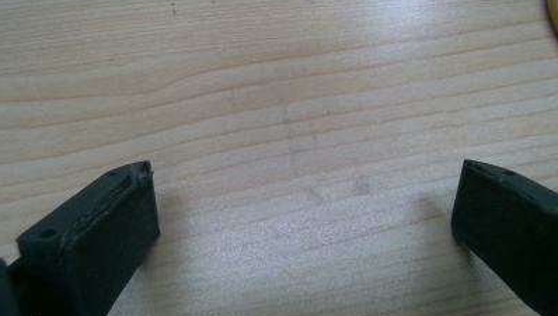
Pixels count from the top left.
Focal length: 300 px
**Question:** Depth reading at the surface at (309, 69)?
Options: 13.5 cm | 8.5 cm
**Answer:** 13.5 cm

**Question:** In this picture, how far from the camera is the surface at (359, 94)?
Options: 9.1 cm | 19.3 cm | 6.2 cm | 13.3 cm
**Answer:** 13.3 cm

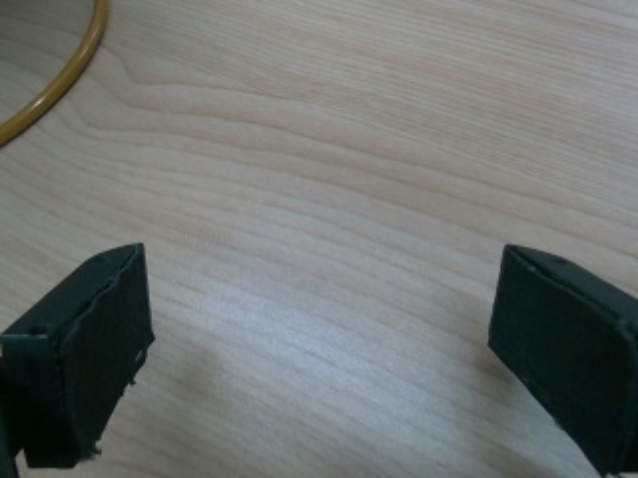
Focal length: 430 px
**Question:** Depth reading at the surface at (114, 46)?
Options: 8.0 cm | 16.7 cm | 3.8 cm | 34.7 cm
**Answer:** 16.7 cm

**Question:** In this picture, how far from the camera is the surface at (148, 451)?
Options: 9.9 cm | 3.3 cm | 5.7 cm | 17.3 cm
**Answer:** 9.9 cm

